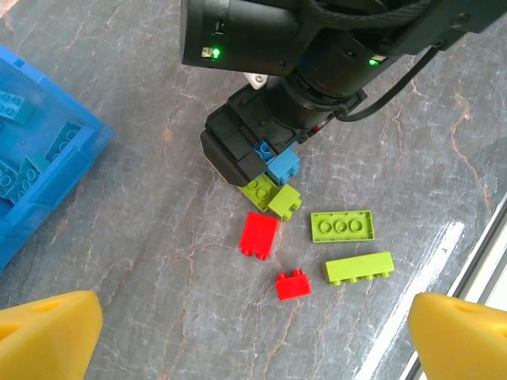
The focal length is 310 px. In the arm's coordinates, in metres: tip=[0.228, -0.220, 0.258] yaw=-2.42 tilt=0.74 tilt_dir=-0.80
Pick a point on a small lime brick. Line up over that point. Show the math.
Small lime brick: at (259, 190)
Spot straight below the gripper: (266, 290)
Offset right in the image ≈ -0.005 m
Offset up in the image ≈ 0.107 m
Image right, in the arm's axes = (cos(yaw), sin(yaw)) = (cos(-2.42), sin(-2.42)) = (-0.751, -0.661)
Image up, in the arm's axes = (-sin(yaw), cos(yaw)) = (0.661, -0.751)
Move = offset right * image right + offset up * image up = -0.005 * (-0.751, -0.661) + 0.107 * (0.661, -0.751) = (0.074, -0.077) m
Goal = tip + move = (0.228, -0.220) + (0.074, -0.077) = (0.302, -0.297) m
Length of the move = sqrt(0.074^2 + (-0.077)^2) = 0.107 m
Lined up before the move (within 0.02 m)? 0.107 >= 0.02, so no
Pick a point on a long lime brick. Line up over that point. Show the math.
Long lime brick: at (360, 267)
Spot straight below the gripper: (266, 290)
Offset right in the image ≈ 0.091 m
Offset up in the image ≈ 0.021 m
Image right, in the arm's axes = (cos(yaw), sin(yaw)) = (cos(-2.42), sin(-2.42)) = (-0.751, -0.661)
Image up, in the arm's axes = (-sin(yaw), cos(yaw)) = (0.661, -0.751)
Move = offset right * image right + offset up * image up = 0.091 * (-0.751, -0.661) + 0.021 * (0.661, -0.751) = (-0.054, -0.076) m
Goal = tip + move = (0.228, -0.220) + (-0.054, -0.076) = (0.174, -0.296) m
Length of the move = sqrt((-0.054)^2 + (-0.076)^2) = 0.093 m
Lined up before the move (within 0.02 m)? 0.093 >= 0.02, so no
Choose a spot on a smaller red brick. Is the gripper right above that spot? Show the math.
Smaller red brick: at (293, 285)
Spot straight below the gripper: (266, 290)
Offset right in the image ≈ 0.027 m
Offset up in the image ≈ 0.006 m
Image right, in the arm's axes = (cos(yaw), sin(yaw)) = (cos(-2.42), sin(-2.42)) = (-0.751, -0.661)
Image up, in the arm's axes = (-sin(yaw), cos(yaw)) = (0.661, -0.751)
Move = offset right * image right + offset up * image up = 0.027 * (-0.751, -0.661) + 0.006 * (0.661, -0.751) = (-0.016, -0.022) m
Goal = tip + move = (0.228, -0.220) + (-0.016, -0.022) = (0.212, -0.242) m
Length of the move = sqrt((-0.016)^2 + (-0.022)^2) = 0.027 m
Lined up (within 0.02 m)? 0.027 >= 0.02, so no
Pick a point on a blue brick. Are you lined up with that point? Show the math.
Blue brick: at (283, 164)
Spot straight below the gripper: (266, 290)
Offset right in the image ≈ 0.021 m
Offset up in the image ≈ 0.130 m
Image right, in the arm's axes = (cos(yaw), sin(yaw)) = (cos(-2.42), sin(-2.42)) = (-0.751, -0.661)
Image up, in the arm's axes = (-sin(yaw), cos(yaw)) = (0.661, -0.751)
Move = offset right * image right + offset up * image up = 0.021 * (-0.751, -0.661) + 0.130 * (0.661, -0.751) = (0.070, -0.112) m
Goal = tip + move = (0.228, -0.220) + (0.070, -0.112) = (0.298, -0.332) m
Length of the move = sqrt(0.070^2 + (-0.112)^2) = 0.132 m
Lined up (within 0.02 m)? 0.132 >= 0.02, so no
